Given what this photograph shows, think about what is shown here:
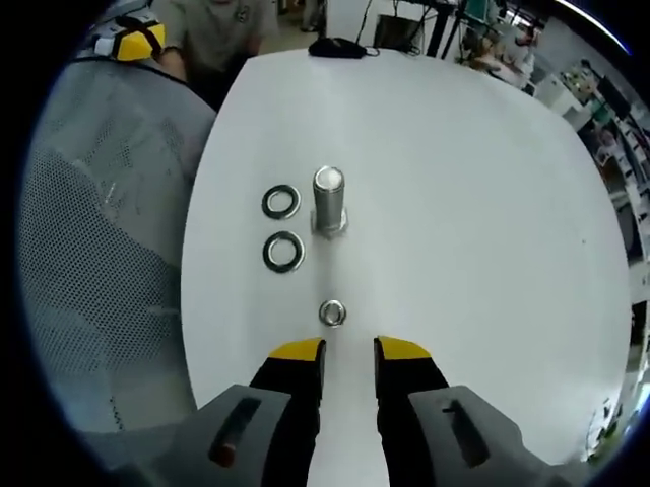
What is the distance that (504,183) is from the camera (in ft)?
0.706

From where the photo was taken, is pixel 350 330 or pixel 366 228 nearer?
pixel 350 330

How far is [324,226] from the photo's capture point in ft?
0.543

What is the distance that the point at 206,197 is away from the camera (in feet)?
0.638

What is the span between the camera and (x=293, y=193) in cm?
19.3

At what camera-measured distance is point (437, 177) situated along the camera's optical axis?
8.19 inches

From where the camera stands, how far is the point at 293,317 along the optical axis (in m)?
0.162

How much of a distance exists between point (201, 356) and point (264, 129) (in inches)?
10.11

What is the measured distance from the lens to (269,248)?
17.7cm

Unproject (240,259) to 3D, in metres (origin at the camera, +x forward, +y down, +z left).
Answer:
(0.175, 0.013, 0.086)

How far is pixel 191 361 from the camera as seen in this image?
143 millimetres

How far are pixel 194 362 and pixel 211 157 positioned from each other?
0.741 ft

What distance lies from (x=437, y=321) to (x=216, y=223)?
0.221 metres

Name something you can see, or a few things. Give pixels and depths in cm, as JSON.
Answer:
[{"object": "washer", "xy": [332, 312], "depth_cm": 16.3}, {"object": "desk", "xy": [488, 203], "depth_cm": 20.2}, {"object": "stud", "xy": [328, 198], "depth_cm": 12.7}]

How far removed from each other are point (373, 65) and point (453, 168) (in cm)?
26.3

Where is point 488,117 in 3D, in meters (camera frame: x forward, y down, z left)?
(0.263, -0.227, -0.267)

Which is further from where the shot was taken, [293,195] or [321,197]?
[293,195]

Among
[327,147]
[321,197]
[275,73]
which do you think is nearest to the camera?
[321,197]
